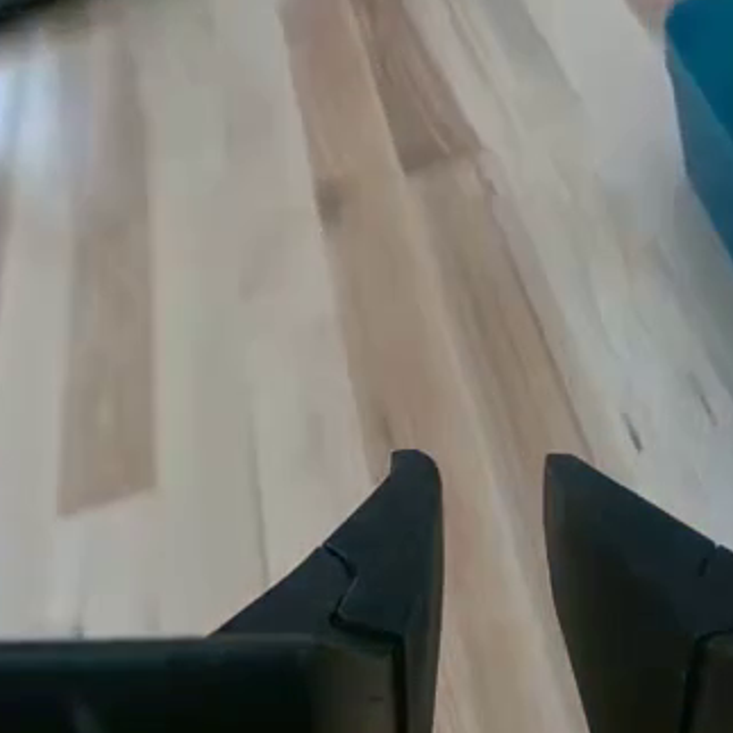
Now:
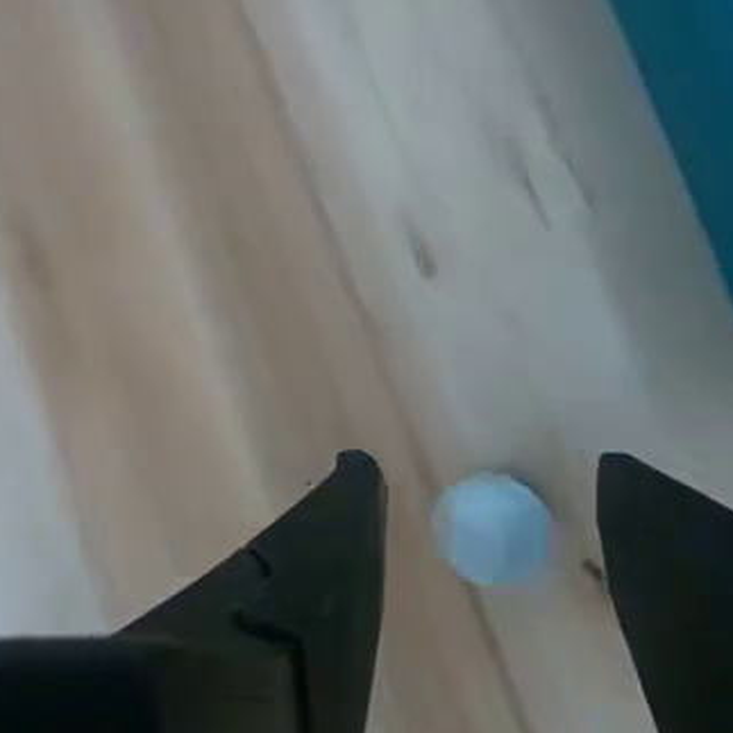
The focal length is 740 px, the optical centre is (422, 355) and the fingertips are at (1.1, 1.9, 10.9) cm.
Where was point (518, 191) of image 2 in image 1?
[697, 404]
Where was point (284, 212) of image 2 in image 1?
[545, 405]
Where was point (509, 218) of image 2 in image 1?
[692, 420]
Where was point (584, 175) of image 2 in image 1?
out of view
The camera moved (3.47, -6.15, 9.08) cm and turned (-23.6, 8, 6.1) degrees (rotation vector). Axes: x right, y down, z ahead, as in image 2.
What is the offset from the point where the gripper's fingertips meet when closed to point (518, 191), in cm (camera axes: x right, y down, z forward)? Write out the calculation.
In image 1: (697, 404)
Lens distortion: small
Without the rotation = (697, 404) rotated by (23.6, -8, -6.1) degrees = (585, 67)
Disparity in y = 67 − 191 = -124 px
Pixels from centre = 67 − 355 = -288 px
Depth = (focal length × move down − pixels from centre × move ahead) ÷ disparity = (740 × (-6.15) − (-288) × 9.08) ÷ (-124) = (-4551 − (-2615.04)) ÷ (-124) = -1935.96 ÷ (-124) = 15.6 cm
Right of the camera = (x − centre x) × depth ÷ focal length = (518 − 422) × 15.6 ÷ 740 = 2.0 cm
Down from the camera = (y − centre y) × depth ÷ focal length = (191 − 355) × 15.6 ÷ 740 = -3.5 cm
Offset = (right, down, depth) − fingertips = (2.0, -3.5, 15.6) − (1.1, 1.9, 10.9) = (0.9, -5.4, 4.7) cm
If I closed now, would that point be between the fingertips? no
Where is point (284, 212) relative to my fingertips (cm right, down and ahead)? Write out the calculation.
In image 1: (545, 405)
Lens distortion: small
Without the rotation = (545, 405) rotated by (23.6, -8, -6.1) degrees = (431, 82)
Disparity in x = 431 − 284 = 147 px
Pixels from centre = 431 − 422 = 9 px
Depth = (focal length × move right − pixels from centre × move ahead) ÷ disparity = (740 × 3.47 − 9 × 9.08) ÷ 147 = (2567.8 − 81.72) ÷ 147 = 2486.08 ÷ 147 = 16.9 cm
Right of the camera = (x − centre x) × depth ÷ focal length = (284 − 422) × 16.9 ÷ 740 = -3.2 cm
Down from the camera = (y − centre y) × depth ÷ focal length = (212 − 355) × 16.9 ÷ 740 = -3.3 cm
Offset = (right, down, depth) − fingertips = (-3.2, -3.3, 16.9) − (1.1, 1.9, 10.9) = (-4.3, -5.2, 6.0) cm
If I closed now, would that point be between the fingertips? no
